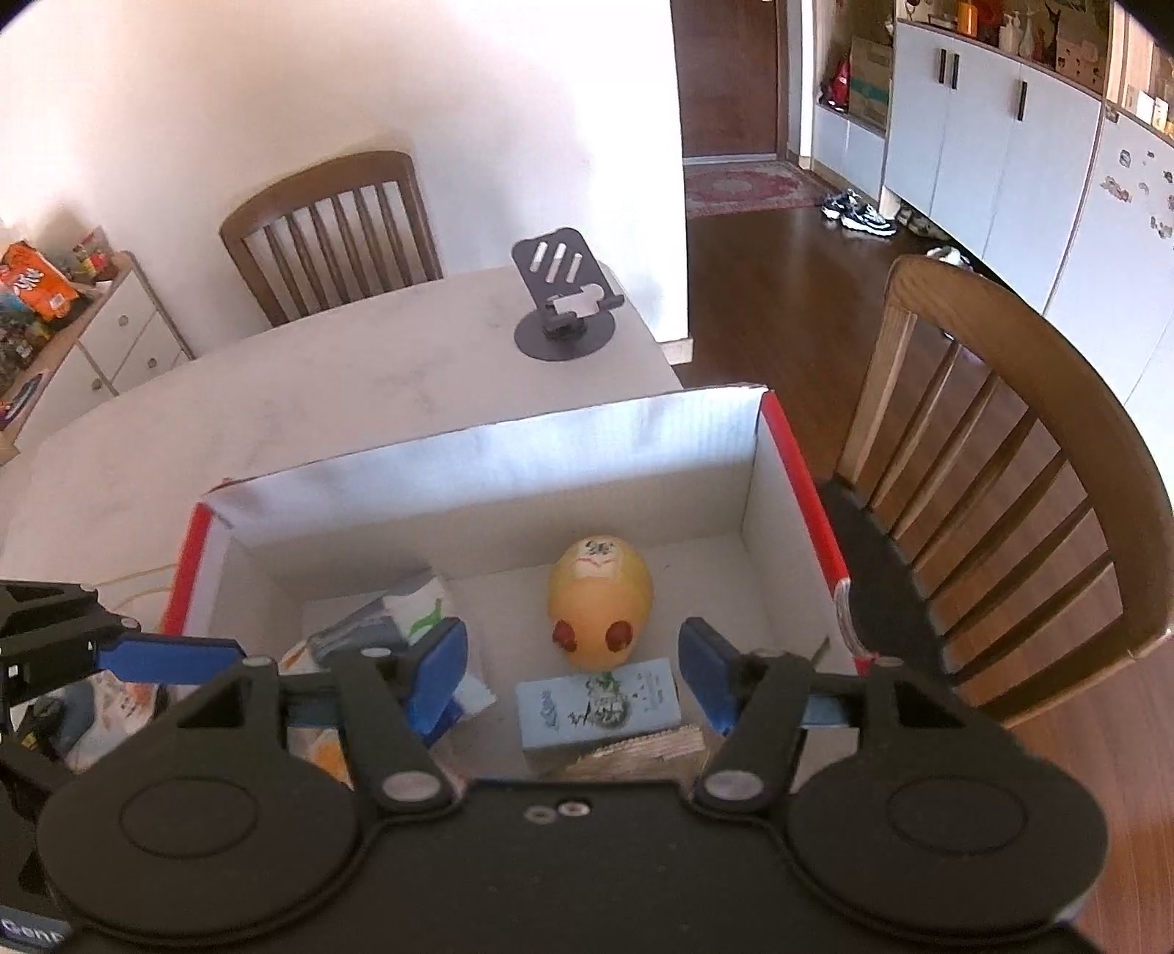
Query: What width must the gripper clear to close on the yellow egg-shaped toy at <601, 584>?
Result: Around 44 mm, I'd say.
Query: Which one is closer up, the yellow egg-shaped toy at <601, 584> or the box at <698, 478>?
Result: I'd say the yellow egg-shaped toy.
Query: Distance of the yellow egg-shaped toy at <601, 584> relative to the box at <698, 478>?
Result: roughly 77 mm
